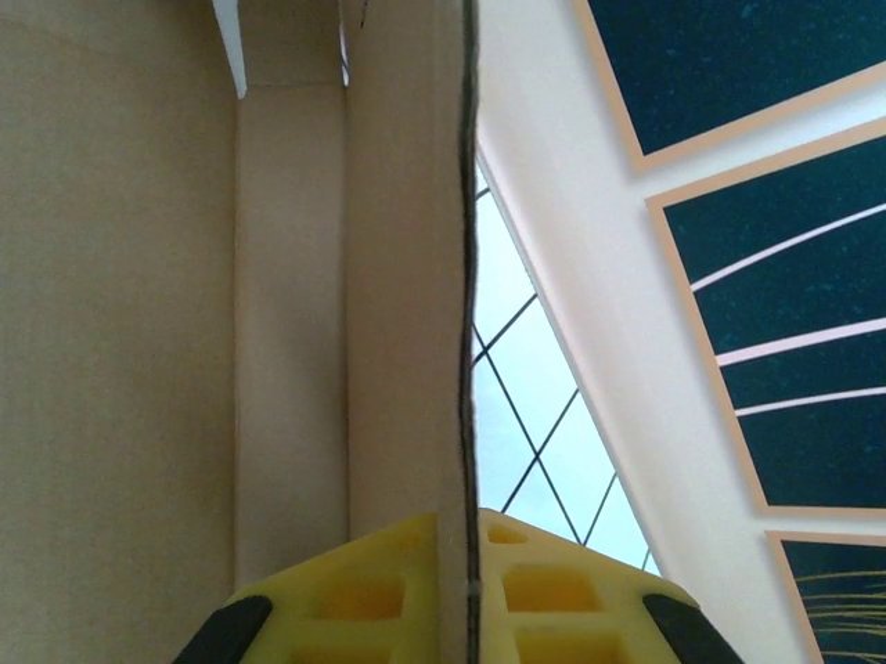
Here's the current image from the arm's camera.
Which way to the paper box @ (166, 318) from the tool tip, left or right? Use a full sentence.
With the gripper as reference, the paper box @ (166, 318) sits to the left.
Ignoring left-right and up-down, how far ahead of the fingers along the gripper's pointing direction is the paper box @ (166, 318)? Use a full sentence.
In the pointing direction, the distance still to close between the jaws and the paper box @ (166, 318) is 11.7 centimeters.
